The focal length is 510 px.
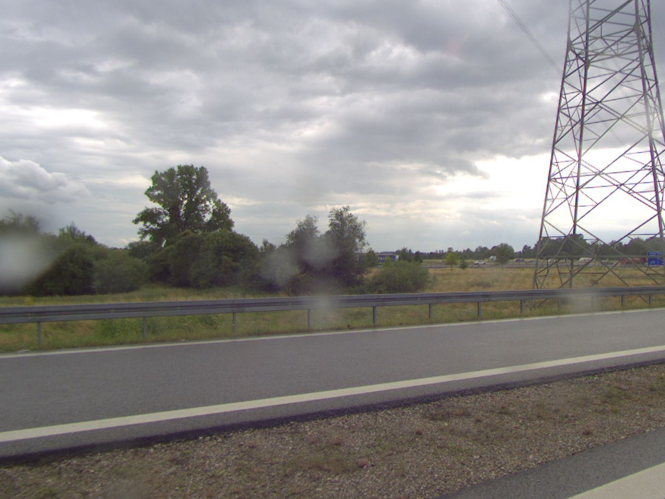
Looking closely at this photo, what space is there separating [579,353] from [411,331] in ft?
11.8

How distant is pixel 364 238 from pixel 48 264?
36.9m

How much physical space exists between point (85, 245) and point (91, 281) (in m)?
5.77

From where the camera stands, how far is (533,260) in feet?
142

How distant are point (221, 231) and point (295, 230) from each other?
14.4 m

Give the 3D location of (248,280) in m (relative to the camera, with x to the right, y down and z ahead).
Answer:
(-10.10, 3.55, 61.06)

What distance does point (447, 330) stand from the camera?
11.1 m

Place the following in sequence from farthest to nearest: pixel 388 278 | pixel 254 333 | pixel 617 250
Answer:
pixel 388 278 → pixel 617 250 → pixel 254 333

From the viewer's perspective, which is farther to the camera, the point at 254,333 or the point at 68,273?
the point at 68,273

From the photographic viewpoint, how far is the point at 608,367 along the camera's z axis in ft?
23.3

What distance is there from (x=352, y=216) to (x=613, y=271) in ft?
103

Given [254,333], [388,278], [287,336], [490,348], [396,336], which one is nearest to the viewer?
[490,348]

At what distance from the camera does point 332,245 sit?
59.4 metres

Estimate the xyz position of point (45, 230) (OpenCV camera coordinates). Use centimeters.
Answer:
(-3546, -219, 6300)

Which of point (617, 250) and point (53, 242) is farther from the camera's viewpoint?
point (53, 242)

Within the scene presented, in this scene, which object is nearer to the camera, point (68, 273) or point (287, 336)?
point (287, 336)

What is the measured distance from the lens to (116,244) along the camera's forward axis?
2777 inches

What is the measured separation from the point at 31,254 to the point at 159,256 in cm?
2117

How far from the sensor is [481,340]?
942 cm

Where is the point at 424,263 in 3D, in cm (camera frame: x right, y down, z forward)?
(1054, 155, 5808)

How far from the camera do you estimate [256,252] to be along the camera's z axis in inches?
2855

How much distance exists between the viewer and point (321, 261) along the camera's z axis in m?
57.6

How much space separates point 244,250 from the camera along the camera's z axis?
2780 inches
